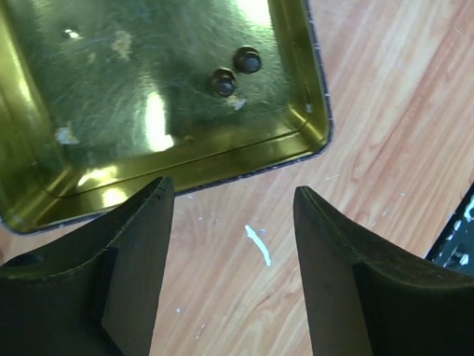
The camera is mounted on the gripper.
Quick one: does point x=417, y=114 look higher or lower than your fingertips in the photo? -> higher
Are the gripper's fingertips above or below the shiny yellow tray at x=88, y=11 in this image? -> below
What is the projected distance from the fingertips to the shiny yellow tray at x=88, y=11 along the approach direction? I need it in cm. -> 11.1
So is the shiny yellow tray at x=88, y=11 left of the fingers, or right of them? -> left
